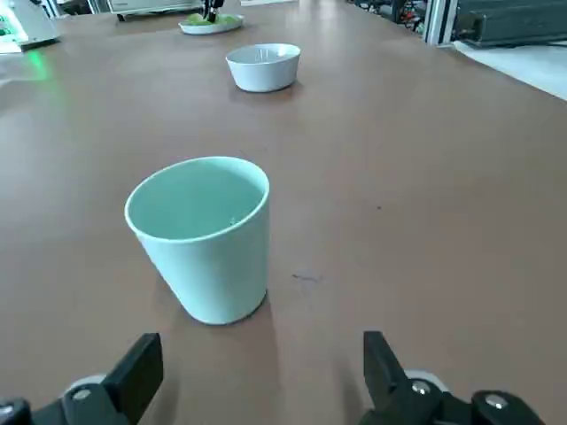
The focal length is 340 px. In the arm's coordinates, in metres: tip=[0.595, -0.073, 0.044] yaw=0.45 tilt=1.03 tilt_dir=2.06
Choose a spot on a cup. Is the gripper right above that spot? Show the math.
Cup: pixel (198, 216)
Going straight down, the gripper lands at: (274, 382)
Gap right in the image ≈ -0.048 m
Gap up in the image ≈ 0.085 m
Image right, in the arm's axes = (cos(yaw), sin(yaw)) = (cos(0.45), sin(0.45)) = (0.900, 0.435)
Image up, in the arm's axes = (-sin(yaw), cos(yaw)) = (-0.435, 0.900)
Move = gap right × image right + gap up × image up = -0.048 × (0.900, 0.435) + 0.085 × (-0.435, 0.900) = (-0.080, 0.056) m
Target = tip + move = (0.595, -0.073) + (-0.080, 0.056) = (0.515, -0.017) m
Length of the move = √((-0.080)² + 0.056²) = 0.098 m
Lined up (within 0.02 m)? 0.098 ≥ 0.02, so no
